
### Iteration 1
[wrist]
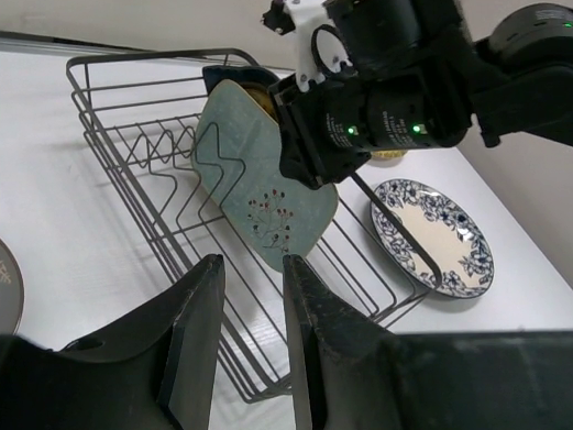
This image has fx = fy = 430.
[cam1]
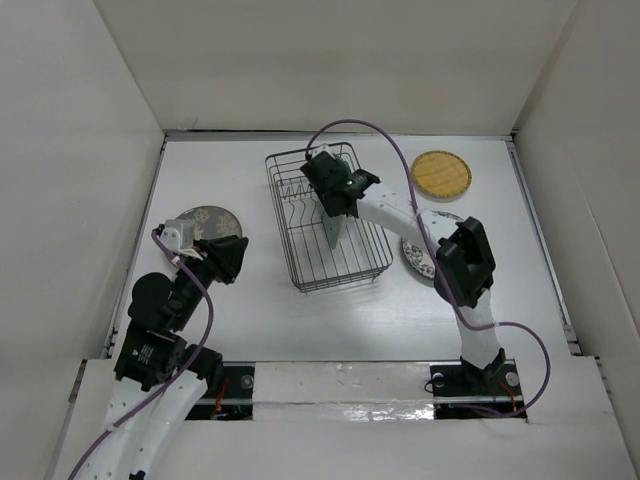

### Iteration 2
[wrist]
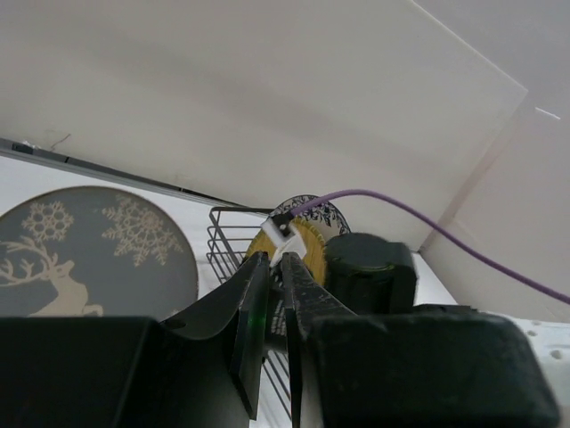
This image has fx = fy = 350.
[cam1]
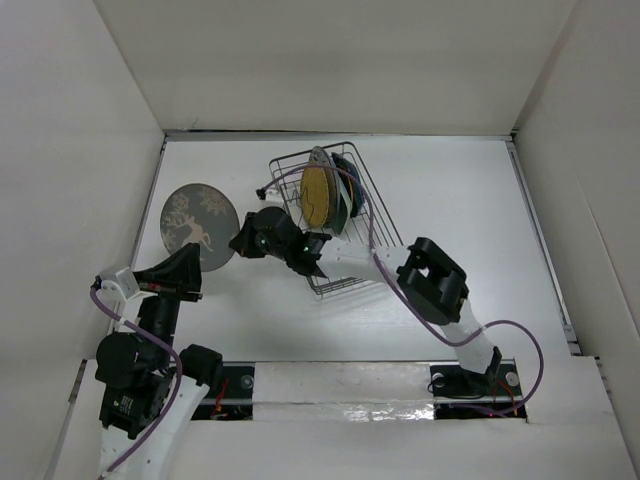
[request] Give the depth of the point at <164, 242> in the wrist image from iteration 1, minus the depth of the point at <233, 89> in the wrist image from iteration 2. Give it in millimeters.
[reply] -241
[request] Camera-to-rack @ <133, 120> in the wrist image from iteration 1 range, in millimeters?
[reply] 580
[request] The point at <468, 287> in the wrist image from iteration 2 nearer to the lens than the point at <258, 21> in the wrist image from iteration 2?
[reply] No.
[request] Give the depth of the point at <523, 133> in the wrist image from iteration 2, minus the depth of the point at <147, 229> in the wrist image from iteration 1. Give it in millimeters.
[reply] 462
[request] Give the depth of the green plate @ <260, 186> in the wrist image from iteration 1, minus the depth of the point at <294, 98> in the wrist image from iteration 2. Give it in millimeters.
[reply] -286
